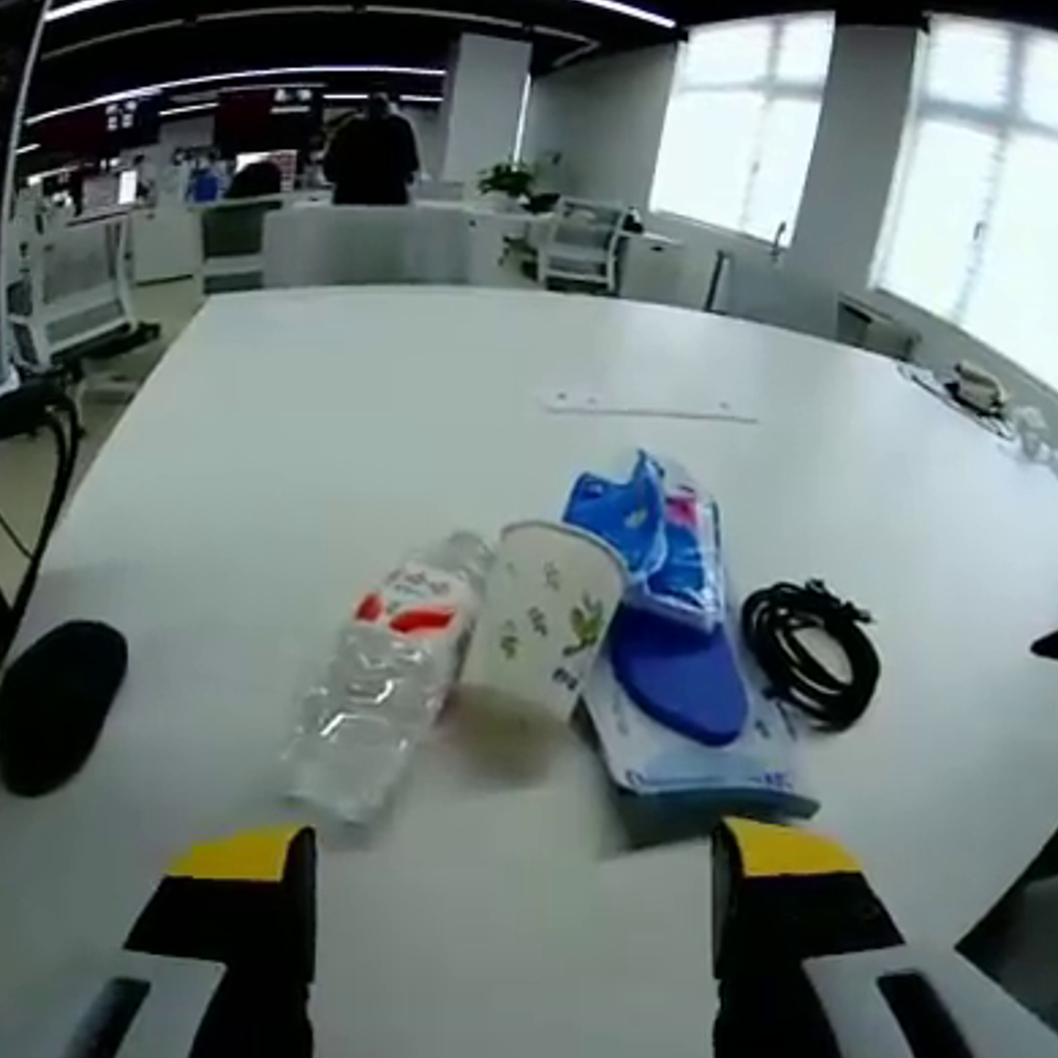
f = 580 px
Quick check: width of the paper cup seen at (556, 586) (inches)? The paper cup seen at (556, 586): about 2.1 in.
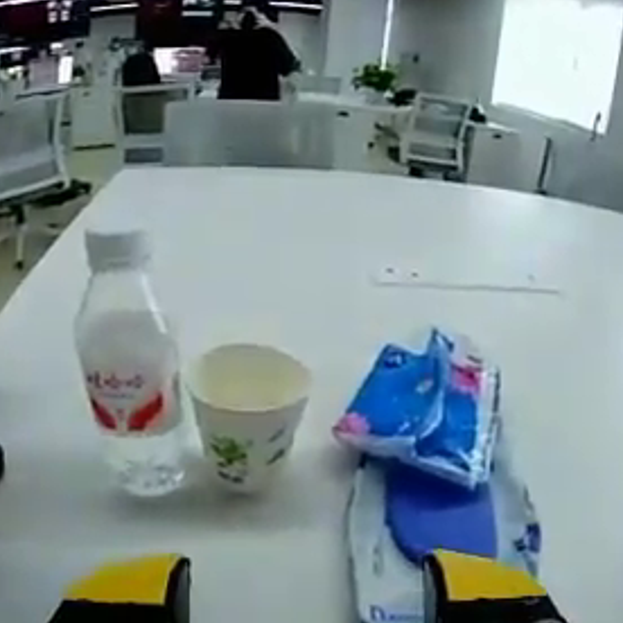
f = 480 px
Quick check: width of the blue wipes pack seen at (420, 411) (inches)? The blue wipes pack seen at (420, 411): about 4.2 in.
